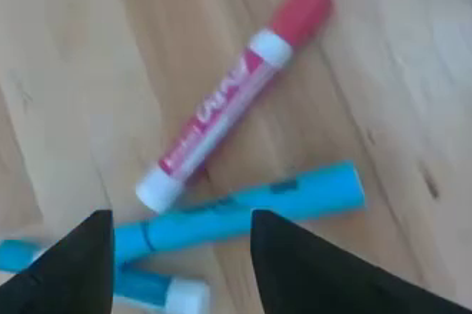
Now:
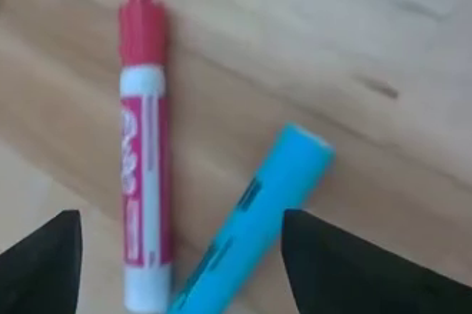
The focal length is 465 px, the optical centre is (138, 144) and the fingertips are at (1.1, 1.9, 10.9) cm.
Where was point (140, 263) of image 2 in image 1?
[169, 172]
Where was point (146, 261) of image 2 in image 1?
[174, 174]
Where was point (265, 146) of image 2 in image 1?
[319, 160]
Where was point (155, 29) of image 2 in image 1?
[312, 19]
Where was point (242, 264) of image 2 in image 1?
[236, 227]
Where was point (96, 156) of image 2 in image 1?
[191, 68]
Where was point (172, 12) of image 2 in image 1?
[334, 13]
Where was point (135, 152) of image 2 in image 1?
[227, 96]
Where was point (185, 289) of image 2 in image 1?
[186, 211]
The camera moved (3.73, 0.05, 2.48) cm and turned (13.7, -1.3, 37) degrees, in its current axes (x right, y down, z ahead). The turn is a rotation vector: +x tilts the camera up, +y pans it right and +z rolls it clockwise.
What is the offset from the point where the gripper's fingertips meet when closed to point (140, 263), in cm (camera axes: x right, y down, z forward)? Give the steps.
In image 1: (169, 172)
Lens distortion: small
With the camera's turn undone = (169, 172) rotated by (-13.7, 1.3, -37) degrees = (227, 250)
Disparity in x = 227 - 140 = 87 px
Pixels from centre = 227 - 138 = 89 px
Depth = (focal length * move right - pixels from centre * move ahead) / disparity = (465 * 3.73 - 89 * 2.48) / 87 = (1734.45 - 220.72) / 87 = 1513.73 / 87 = 17.4 cm
Right of the camera = (x - centre x) * depth / focal length = (140 - 138) * 17.4 / 465 = 0.1 cm
Down from the camera = (y - centre y) * depth / focal length = (263 - 144) * 17.4 / 465 = 4.5 cm
Offset = (right, down, depth) - fingertips = (0.1, 4.5, 17.4) - (1.1, 1.9, 10.9) = (-1.0, 2.6, 6.5) cm
Between the fingers? no
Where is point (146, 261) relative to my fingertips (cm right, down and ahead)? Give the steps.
In image 1: (174, 174)
Lens distortion: small
With the camera's turn undone = (174, 174) rotated by (-13.7, 1.3, -37) degrees = (232, 249)
Disparity in x = 232 - 146 = 86 px
Pixels from centre = 232 - 138 = 94 px
Depth = (focal length * move right - pixels from centre * move ahead) / disparity = (465 * 3.73 - 94 * 2.48) / 86 = (1734.45 - 233.12) / 86 = 1501.33 / 86 = 17.5 cm
Right of the camera = (x - centre x) * depth / focal length = (146 - 138) * 17.5 / 465 = 0.3 cm
Down from the camera = (y - centre y) * depth / focal length = (261 - 144) * 17.5 / 465 = 4.4 cm
Offset = (right, down, depth) - fingertips = (0.3, 4.4, 17.5) - (1.1, 1.9, 10.9) = (-0.8, 2.5, 6.6) cm
Between the fingers? no
